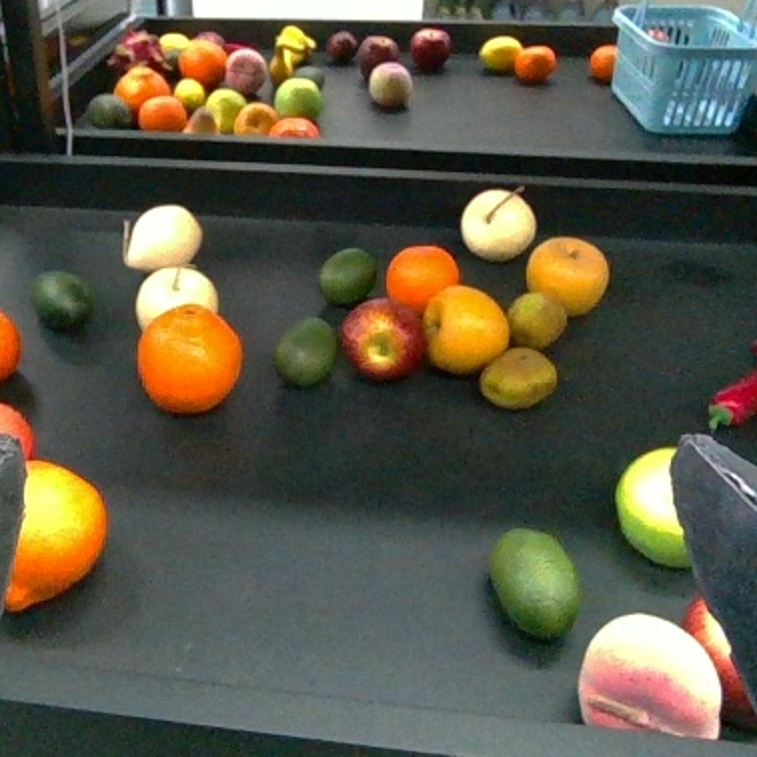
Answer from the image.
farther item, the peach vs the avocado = The avocado
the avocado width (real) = 6 centimetres
